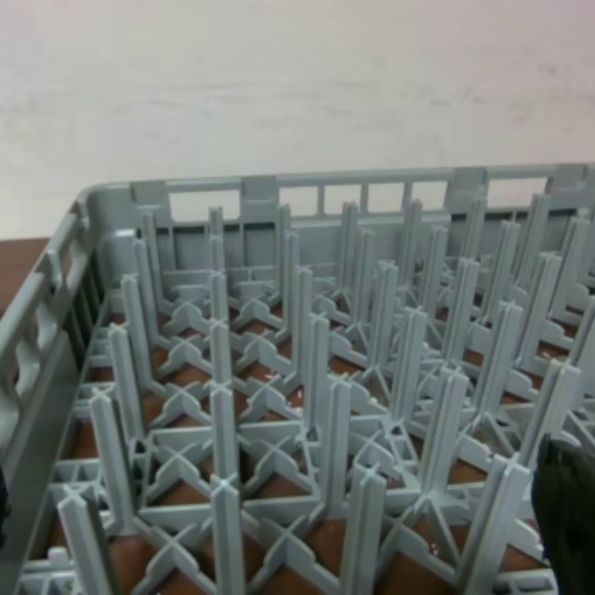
remaining stroke from fingertips to the grey rack seen at (271, 385) (centimeters): 22.0
lateral gap from the fingertips to the grey rack seen at (271, 385) (centimeters; use signs: + is right): 0.7
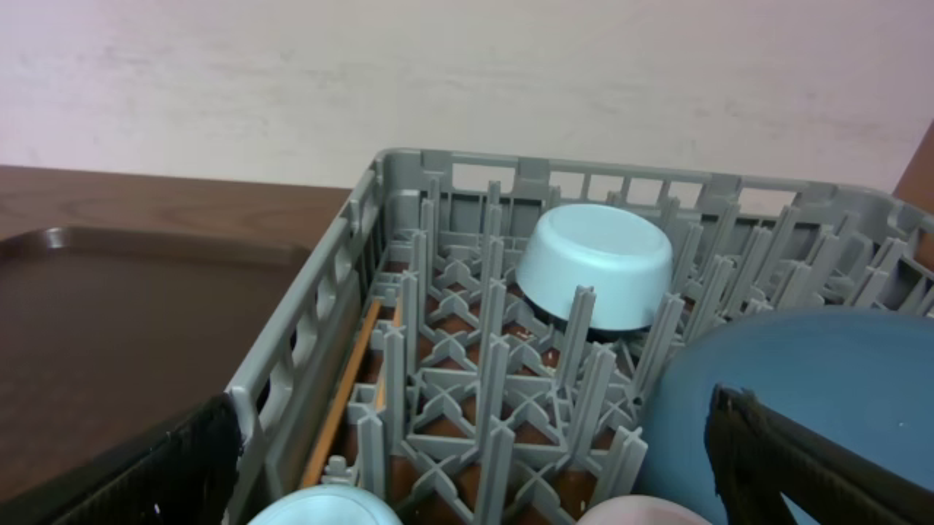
remaining stroke from fingertips to the dark brown serving tray seen at (137, 308) (centimeters): 25.3
lateral gap from the fingertips to the pale blue-white bowl seen at (599, 248) (centimeters; count right as positive): 9.0
